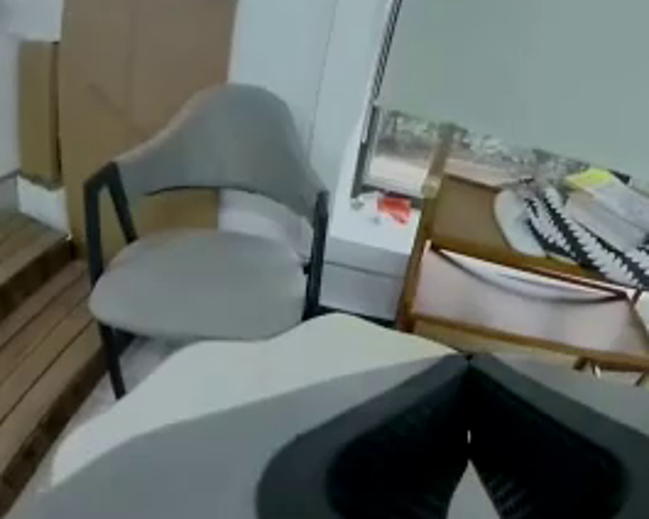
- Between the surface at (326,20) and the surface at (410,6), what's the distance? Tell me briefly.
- From the surface at (326,20) to the surface at (410,6) it is 274 mm.
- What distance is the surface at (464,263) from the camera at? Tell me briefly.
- The camera is separated from the surface at (464,263) by 984 mm.
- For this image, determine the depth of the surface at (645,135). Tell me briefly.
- The surface at (645,135) sits 841 mm from the camera.
